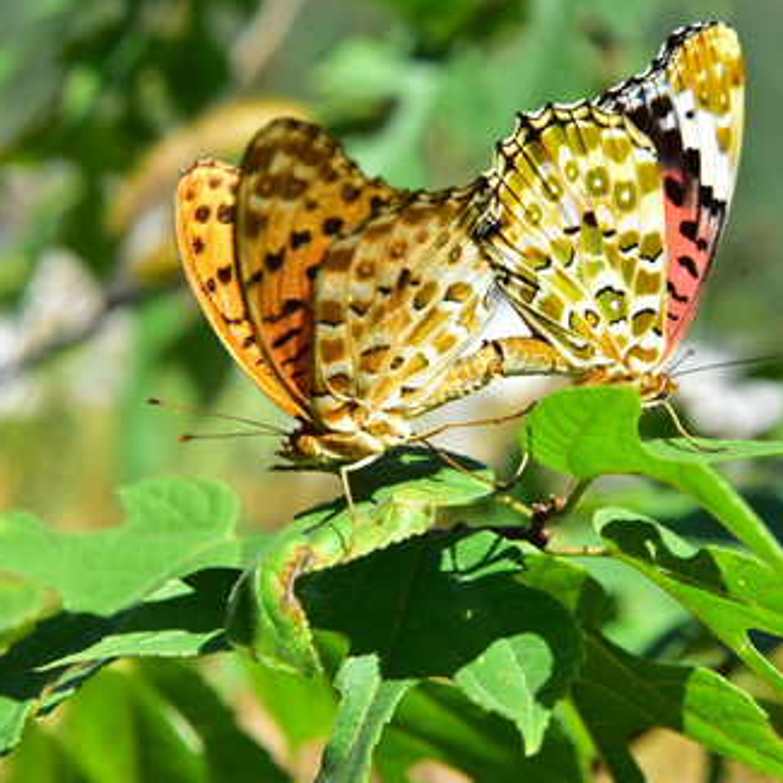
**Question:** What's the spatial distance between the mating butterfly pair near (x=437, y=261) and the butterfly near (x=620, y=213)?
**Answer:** 1.0 inches

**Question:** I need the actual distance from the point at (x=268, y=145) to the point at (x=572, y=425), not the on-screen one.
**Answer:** 2.0 inches

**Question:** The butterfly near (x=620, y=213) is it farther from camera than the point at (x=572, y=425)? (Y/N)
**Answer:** Y

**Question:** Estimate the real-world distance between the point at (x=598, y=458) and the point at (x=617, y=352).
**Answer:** 2.7 inches

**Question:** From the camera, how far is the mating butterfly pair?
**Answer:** 8.9 inches

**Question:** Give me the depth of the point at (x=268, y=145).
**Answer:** 8.1 inches

